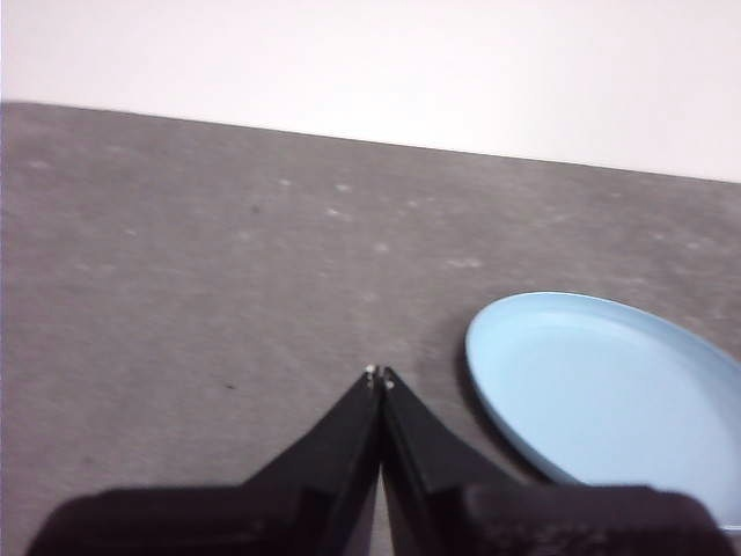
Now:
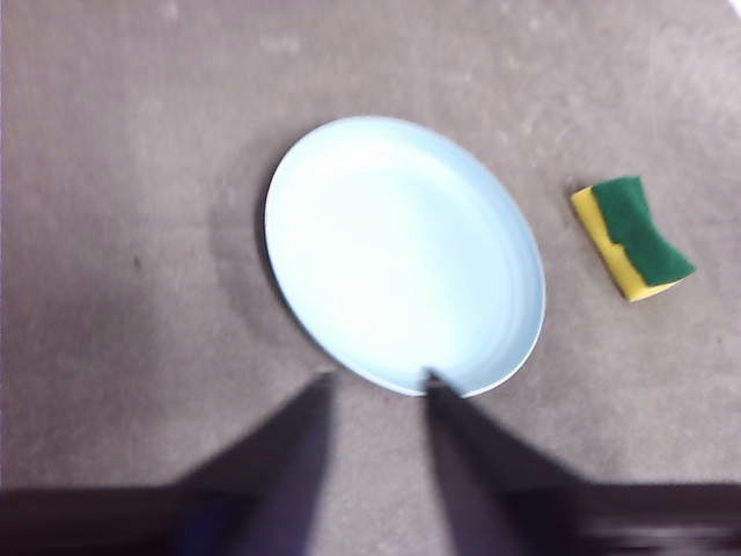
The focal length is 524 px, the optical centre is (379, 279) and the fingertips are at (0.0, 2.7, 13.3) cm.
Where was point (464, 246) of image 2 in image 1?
[682, 400]
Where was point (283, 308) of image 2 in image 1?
[493, 439]
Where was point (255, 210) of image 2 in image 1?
[455, 362]
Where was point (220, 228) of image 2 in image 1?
[426, 375]
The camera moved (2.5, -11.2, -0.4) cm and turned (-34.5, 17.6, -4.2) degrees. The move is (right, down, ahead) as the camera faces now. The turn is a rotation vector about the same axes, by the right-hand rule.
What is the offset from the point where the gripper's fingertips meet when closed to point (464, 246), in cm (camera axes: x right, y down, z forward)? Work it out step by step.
Match in image 1: (682, 400)
Lens distortion: small
Corrected for the turn = (682, 400) rotated by (34.5, -17.6, 4.2) degrees = (501, 90)
Shift in y = 90 − 246 = -156 px
Pixels from centre = 90 − 279 = -189 px
Depth = (focal length × move down − pixels from centre × move ahead) / shift = (524 × (-11.2) − (-189) × (-0.4)) / (-156) = (-5868.8 − 75.6) / (-156) = -5944.4 / (-156) = 38.1 cm
Right of the camera = (x − centre x) × depth / focal length = (464 − 379) × 38.1 / 524 = 6.2 cm
Down from the camera = (y − centre y) × depth / focal length = (246 − 279) × 38.1 / 524 = -2.4 cm
Offset = (right, down, depth) − fingertips = (6.2, -2.4, 38.1) − (0.0, 2.7, 13.3) = (6.2, -5.1, 24.8) cm
If I closed now, would that point be between the fingertips? no
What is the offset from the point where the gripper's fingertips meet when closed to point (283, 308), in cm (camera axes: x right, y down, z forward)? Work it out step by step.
Match in image 1: (493, 439)
Lens distortion: small
Corrected for the turn = (493, 439) rotated by (34.5, -17.6, 4.2) degrees = (325, 113)
Shift in y = 113 − 308 = -195 px
Pixels from centre = 113 − 279 = -166 px
Depth = (focal length × move down − pixels from centre × move ahead) / shift = (524 × (-11.2) − (-166) × (-0.4)) / (-195) = (-5868.8 − 66.4) / (-195) = -5935.2 / (-195) = 30.4 cm
Right of the camera = (x − centre x) × depth / focal length = (283 − 379) × 30.4 / 524 = -5.6 cm
Down from the camera = (y − centre y) × depth / focal length = (308 − 279) × 30.4 / 524 = 1.7 cm
Offset = (right, down, depth) − fingertips = (-5.6, 1.7, 30.4) − (0.0, 2.7, 13.3) = (-5.6, -1.0, 17.1) cm
If I closed now, would that point be between the fingertips? no
